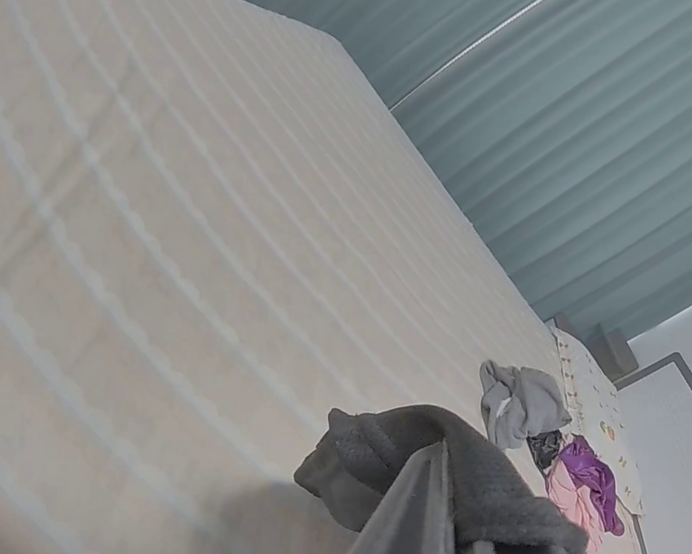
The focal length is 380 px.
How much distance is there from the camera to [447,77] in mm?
1516

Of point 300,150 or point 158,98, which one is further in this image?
point 300,150

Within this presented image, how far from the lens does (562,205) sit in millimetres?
1538

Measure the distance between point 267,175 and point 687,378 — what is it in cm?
173.0

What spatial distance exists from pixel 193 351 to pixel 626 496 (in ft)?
4.39

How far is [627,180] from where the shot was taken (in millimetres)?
1373

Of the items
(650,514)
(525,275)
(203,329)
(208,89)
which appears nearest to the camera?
(203,329)

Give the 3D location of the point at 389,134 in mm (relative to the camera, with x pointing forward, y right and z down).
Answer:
(1213, 129, -467)

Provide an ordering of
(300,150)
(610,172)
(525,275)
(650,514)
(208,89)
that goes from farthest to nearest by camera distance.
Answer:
(525,275) → (610,172) → (650,514) → (300,150) → (208,89)

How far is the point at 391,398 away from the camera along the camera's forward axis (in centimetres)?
52.0

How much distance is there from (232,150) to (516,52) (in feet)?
4.64

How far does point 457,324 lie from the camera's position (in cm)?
81.1

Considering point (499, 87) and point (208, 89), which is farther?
point (499, 87)

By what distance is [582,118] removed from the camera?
135.6cm

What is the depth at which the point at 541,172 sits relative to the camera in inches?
59.86

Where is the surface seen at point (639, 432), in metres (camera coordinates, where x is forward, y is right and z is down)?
(1.175, 1.125, 0.655)

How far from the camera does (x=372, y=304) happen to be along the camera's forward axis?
0.61 meters

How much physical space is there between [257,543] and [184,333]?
19.1cm

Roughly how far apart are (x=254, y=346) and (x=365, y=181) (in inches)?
20.91

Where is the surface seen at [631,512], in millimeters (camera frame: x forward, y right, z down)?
(917, 883, 818)

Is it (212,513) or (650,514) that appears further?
(650,514)

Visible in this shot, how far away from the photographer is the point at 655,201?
1.35m

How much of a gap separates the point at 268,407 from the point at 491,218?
156.4cm
